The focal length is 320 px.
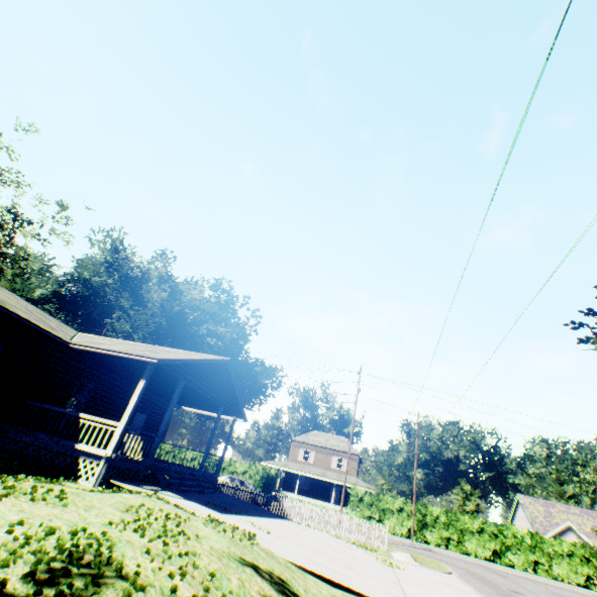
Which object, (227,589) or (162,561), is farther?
(227,589)

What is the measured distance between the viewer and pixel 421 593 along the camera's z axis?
10557 millimetres

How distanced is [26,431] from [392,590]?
1384 centimetres

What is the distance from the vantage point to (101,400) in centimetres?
1686

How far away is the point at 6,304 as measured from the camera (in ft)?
38.3

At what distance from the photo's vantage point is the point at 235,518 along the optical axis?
12.2 metres

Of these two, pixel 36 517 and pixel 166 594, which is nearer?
pixel 166 594

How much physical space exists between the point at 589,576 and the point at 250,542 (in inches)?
1502

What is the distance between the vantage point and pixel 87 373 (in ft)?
52.1

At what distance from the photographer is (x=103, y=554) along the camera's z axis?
4591 mm

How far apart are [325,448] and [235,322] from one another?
97.1 feet

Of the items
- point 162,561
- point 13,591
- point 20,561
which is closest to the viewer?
point 13,591

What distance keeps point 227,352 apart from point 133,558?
5887 centimetres

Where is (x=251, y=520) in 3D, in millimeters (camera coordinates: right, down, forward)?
(-1903, 8999, 12962)

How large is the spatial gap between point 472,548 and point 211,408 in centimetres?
2896

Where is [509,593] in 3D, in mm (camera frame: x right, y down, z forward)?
(10087, 14139, 15192)

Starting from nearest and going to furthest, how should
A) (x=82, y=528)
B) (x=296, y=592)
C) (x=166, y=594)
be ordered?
(x=166, y=594) → (x=82, y=528) → (x=296, y=592)

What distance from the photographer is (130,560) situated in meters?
4.68

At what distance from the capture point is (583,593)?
79.6 feet

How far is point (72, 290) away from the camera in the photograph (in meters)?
56.6

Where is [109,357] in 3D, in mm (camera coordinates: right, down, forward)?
(-8244, 2616, 14200)

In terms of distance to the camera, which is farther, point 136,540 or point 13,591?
point 136,540

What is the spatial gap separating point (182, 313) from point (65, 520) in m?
62.3
